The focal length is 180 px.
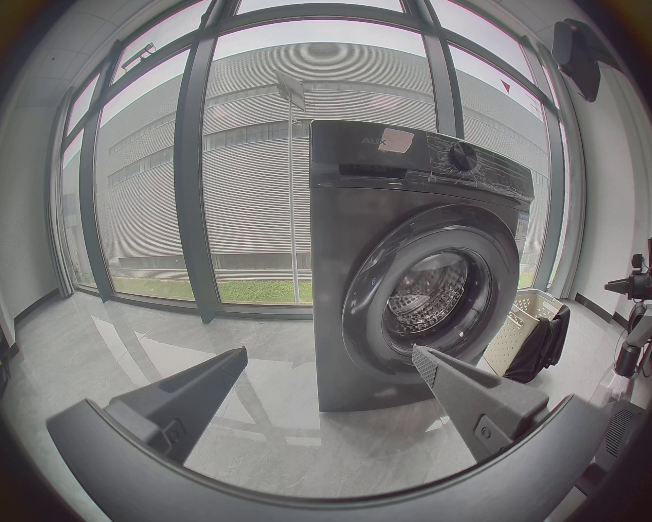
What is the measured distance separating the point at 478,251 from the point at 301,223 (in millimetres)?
813

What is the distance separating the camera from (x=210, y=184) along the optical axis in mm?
870

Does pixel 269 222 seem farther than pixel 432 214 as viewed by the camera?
Yes

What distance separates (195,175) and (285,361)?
1102mm

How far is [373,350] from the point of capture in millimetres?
364

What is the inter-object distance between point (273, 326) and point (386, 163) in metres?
1.01

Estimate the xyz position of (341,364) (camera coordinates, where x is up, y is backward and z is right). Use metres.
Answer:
(-0.267, -0.413, 0.042)

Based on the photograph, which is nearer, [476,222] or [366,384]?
[476,222]

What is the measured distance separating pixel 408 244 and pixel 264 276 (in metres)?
0.93

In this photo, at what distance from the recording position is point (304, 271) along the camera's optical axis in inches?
40.93

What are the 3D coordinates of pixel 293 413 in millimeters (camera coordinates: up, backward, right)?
(-549, -507, -115)

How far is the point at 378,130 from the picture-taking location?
0.25m

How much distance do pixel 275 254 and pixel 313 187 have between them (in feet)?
2.54

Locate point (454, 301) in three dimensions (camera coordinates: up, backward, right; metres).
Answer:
(-0.120, -0.443, 0.382)

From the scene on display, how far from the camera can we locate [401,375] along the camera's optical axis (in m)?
0.42

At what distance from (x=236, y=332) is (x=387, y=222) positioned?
1013 mm

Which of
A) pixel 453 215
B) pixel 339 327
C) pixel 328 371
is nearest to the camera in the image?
pixel 453 215

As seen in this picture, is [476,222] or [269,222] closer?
[476,222]

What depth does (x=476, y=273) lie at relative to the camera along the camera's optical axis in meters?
0.36

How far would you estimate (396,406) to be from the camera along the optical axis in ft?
1.65

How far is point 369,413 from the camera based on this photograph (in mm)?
501

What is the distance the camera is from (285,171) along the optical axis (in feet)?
2.84

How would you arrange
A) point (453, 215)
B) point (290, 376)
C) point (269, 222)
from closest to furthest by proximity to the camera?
1. point (453, 215)
2. point (290, 376)
3. point (269, 222)
